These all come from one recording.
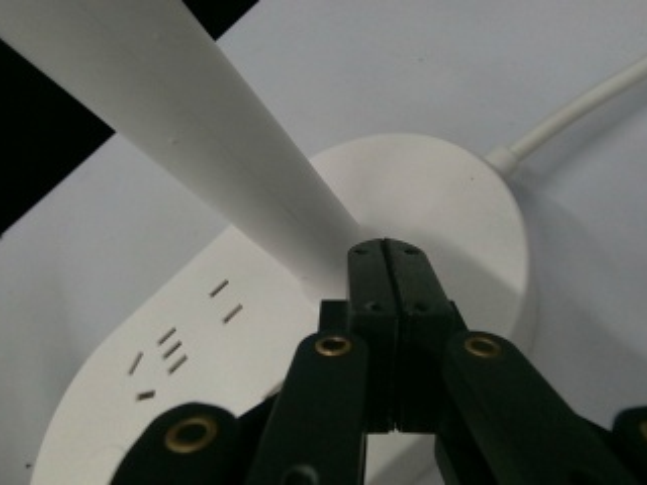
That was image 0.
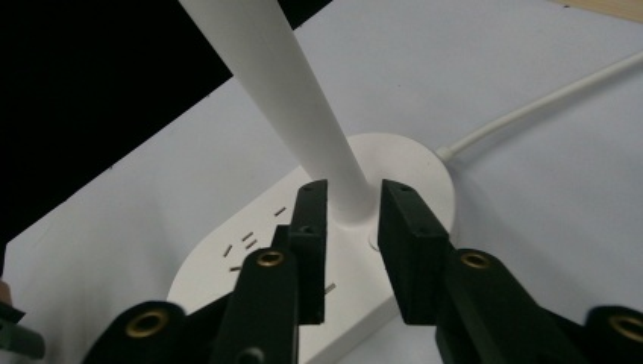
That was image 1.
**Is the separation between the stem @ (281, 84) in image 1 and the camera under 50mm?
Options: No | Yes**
No

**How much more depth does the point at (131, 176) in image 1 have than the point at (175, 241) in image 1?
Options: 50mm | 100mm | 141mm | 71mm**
71mm

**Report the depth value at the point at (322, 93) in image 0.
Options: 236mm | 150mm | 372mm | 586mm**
236mm

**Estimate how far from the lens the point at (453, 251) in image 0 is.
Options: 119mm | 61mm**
119mm

